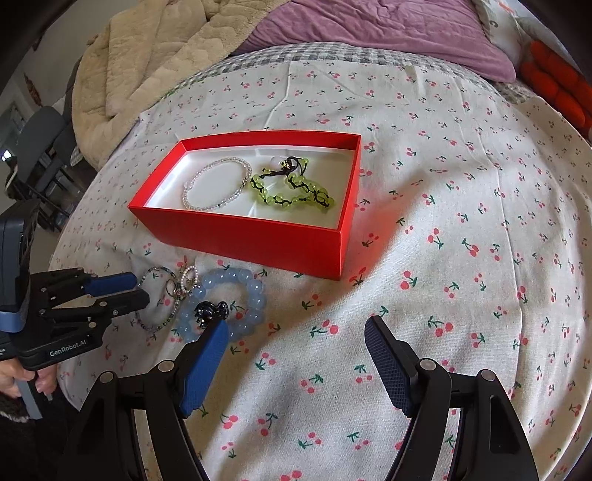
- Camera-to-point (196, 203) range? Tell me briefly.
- Somewhere near 16.8 cm.
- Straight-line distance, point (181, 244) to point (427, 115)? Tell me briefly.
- Close to 31.5 cm.
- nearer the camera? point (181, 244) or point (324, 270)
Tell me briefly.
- Point (324, 270) is closer.
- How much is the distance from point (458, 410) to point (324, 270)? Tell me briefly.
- Estimated: 13.7 cm.
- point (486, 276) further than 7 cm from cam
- yes
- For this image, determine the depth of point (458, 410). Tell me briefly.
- Roughly 9.6 cm from the viewpoint.
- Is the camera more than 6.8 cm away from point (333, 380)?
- yes
